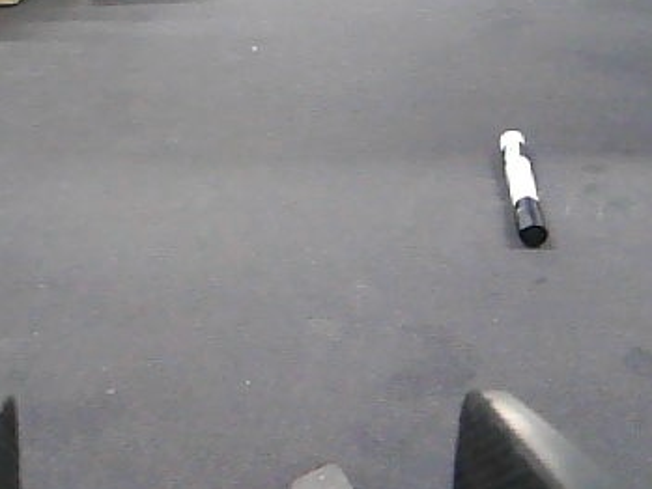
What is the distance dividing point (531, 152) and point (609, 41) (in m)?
0.249

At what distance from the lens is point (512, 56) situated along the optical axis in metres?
0.876

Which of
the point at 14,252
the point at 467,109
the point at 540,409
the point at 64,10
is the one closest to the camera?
the point at 540,409

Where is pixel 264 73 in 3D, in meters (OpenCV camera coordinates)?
(-0.058, -0.160, 0.856)

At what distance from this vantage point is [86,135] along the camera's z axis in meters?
0.750

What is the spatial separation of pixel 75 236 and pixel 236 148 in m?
0.164

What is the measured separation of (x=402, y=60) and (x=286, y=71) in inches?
4.31

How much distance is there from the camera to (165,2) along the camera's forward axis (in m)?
1.052

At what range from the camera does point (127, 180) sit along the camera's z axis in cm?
68.2

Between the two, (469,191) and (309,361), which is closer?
(309,361)

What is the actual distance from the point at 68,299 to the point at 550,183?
1.129ft

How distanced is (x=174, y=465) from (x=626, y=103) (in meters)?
0.516

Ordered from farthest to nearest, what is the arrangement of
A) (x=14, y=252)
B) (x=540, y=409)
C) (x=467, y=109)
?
1. (x=467, y=109)
2. (x=14, y=252)
3. (x=540, y=409)

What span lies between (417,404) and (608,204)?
0.802 feet

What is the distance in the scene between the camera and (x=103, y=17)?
1014 mm

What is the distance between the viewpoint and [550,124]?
752 millimetres

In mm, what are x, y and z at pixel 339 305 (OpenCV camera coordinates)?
(7, 36, 549)

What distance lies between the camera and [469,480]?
11.7 cm

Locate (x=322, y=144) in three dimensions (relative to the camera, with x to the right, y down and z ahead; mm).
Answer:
(-3, -79, 726)

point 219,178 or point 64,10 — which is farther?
point 64,10

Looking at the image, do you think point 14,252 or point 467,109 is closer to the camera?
point 14,252

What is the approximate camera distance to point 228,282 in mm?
570

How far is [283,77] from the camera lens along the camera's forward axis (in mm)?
846
